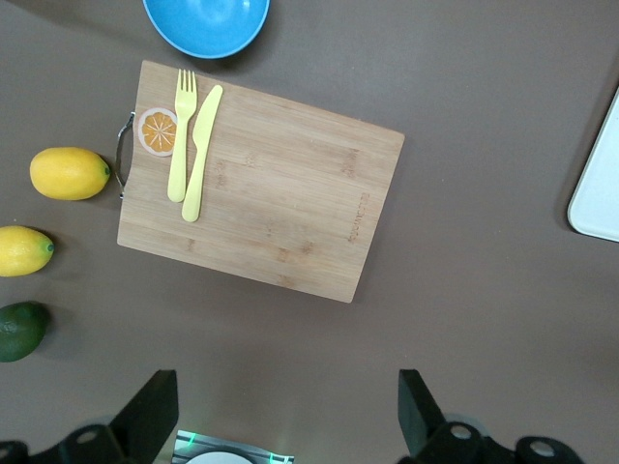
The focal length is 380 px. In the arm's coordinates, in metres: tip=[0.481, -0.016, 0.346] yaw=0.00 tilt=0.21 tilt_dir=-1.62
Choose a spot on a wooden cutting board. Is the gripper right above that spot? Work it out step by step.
Wooden cutting board: pixel (297, 178)
Where the gripper would land: (306, 207)
Error right in the picture ≈ -0.011 m
Error up in the picture ≈ 0.038 m
Picture right, in the arm's axes = (cos(yaw), sin(yaw)) = (cos(0.00), sin(0.00)) = (1.000, 0.000)
Picture up, in the arm's axes = (-sin(yaw), cos(yaw)) = (0.000, 1.000)
Move = error right · picture right + error up · picture up = -0.011 · (1.000, 0.000) + 0.038 · (0.000, 1.000) = (-0.011, 0.038) m
New position = tip + move = (0.481, -0.016) + (-0.011, 0.038) = (0.470, 0.022) m
Distance to move = √((-0.011)² + 0.038²) = 0.040 m
Lined up (within 0.02 m)? 0.040 ≥ 0.02, so no
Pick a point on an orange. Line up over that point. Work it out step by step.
Orange: pixel (158, 121)
Where the gripper would land: (306, 207)
Error right in the picture ≈ -0.178 m
Error up in the picture ≈ 0.111 m
Picture right, in the arm's axes = (cos(yaw), sin(yaw)) = (cos(0.00), sin(0.00)) = (1.000, 0.000)
Picture up, in the arm's axes = (-sin(yaw), cos(yaw)) = (0.000, 1.000)
Move = error right · picture right + error up · picture up = -0.178 · (1.000, 0.000) + 0.111 · (0.000, 1.000) = (-0.178, 0.111) m
New position = tip + move = (0.481, -0.016) + (-0.178, 0.111) = (0.303, 0.095) m
Distance to move = √((-0.178)² + 0.111²) = 0.210 m
Lined up before moving (within 0.02 m)? 0.210 ≥ 0.02, so no
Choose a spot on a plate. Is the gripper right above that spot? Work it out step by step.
Plate: pixel (203, 28)
Where the gripper would land: (306, 207)
Error right in the picture ≈ -0.114 m
Error up in the picture ≈ 0.212 m
Picture right, in the arm's axes = (cos(yaw), sin(yaw)) = (cos(0.00), sin(0.00)) = (1.000, 0.000)
Picture up, in the arm's axes = (-sin(yaw), cos(yaw)) = (0.000, 1.000)
Move = error right · picture right + error up · picture up = -0.114 · (1.000, 0.000) + 0.212 · (0.000, 1.000) = (-0.114, 0.212) m
New position = tip + move = (0.481, -0.016) + (-0.114, 0.212) = (0.367, 0.196) m
Distance to move = √((-0.114)² + 0.212²) = 0.241 m
Lined up (within 0.02 m)? 0.241 ≥ 0.02, so no
